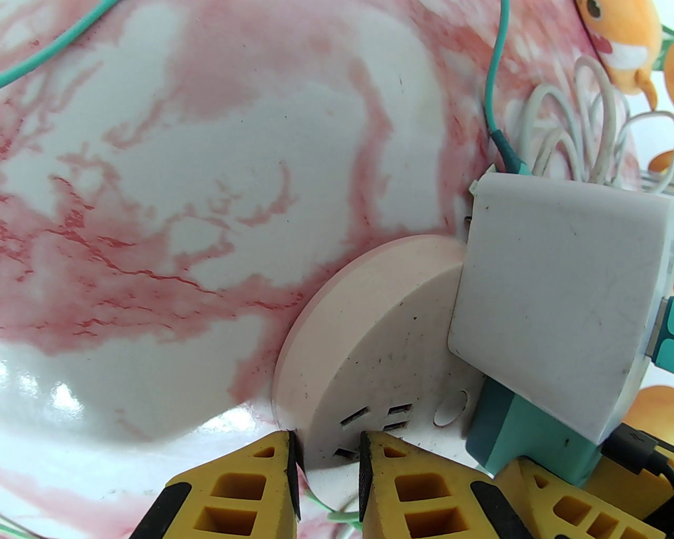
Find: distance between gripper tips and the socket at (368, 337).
It measures 37 mm.
